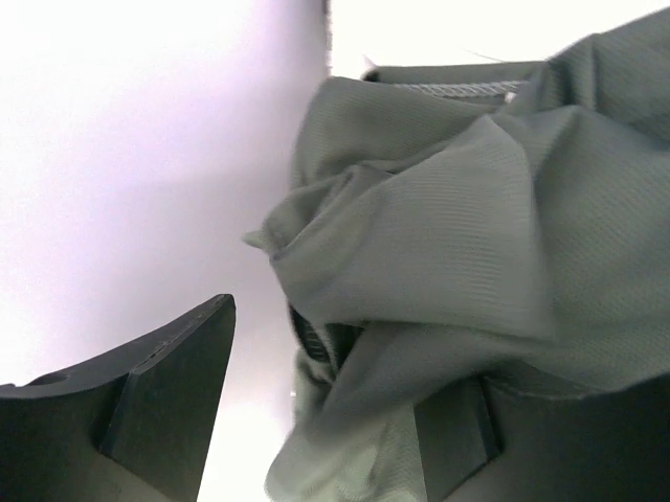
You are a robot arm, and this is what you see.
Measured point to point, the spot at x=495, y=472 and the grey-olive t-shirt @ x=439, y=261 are 4.6 centimeters apart.
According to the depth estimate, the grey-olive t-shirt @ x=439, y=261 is 9.7 centimeters from the camera.
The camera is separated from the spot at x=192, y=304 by 21.0 centimeters.
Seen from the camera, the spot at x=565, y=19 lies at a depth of 15.1 centimeters.
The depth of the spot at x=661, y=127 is 11.9 centimeters.
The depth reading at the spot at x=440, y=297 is 9.5 centimeters.
